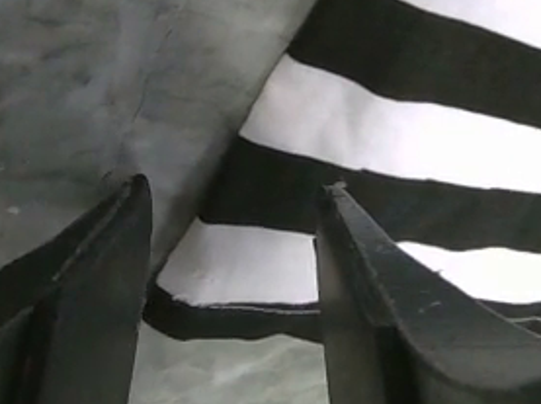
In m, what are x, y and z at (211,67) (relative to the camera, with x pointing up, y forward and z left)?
(0.025, 0.142, 0.011)

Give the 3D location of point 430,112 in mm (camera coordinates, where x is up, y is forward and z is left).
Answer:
(21, 178, -37)

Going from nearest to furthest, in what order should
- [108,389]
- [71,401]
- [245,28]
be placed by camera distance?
[71,401] < [108,389] < [245,28]

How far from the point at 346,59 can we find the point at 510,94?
0.176ft

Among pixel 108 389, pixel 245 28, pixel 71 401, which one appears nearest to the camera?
pixel 71 401

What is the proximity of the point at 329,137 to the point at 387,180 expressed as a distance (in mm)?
25

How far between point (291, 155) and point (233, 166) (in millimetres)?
14

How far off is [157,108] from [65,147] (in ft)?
0.060

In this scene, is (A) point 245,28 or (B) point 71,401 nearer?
(B) point 71,401

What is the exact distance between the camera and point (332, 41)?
151 mm

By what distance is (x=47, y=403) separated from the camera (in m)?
0.083

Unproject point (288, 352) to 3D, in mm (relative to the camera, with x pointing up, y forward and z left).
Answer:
(-39, 209, -5)

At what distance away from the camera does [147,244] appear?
142 millimetres

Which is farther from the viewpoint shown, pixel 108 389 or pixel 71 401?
pixel 108 389

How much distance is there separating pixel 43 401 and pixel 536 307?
0.212m

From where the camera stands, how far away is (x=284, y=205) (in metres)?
0.174

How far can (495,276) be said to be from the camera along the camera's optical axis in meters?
0.237

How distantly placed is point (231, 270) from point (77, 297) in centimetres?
8.7

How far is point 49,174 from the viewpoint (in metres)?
0.140

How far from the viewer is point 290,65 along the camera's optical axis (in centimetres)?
15.0

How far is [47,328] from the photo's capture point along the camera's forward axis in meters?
0.082

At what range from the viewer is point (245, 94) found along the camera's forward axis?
150mm
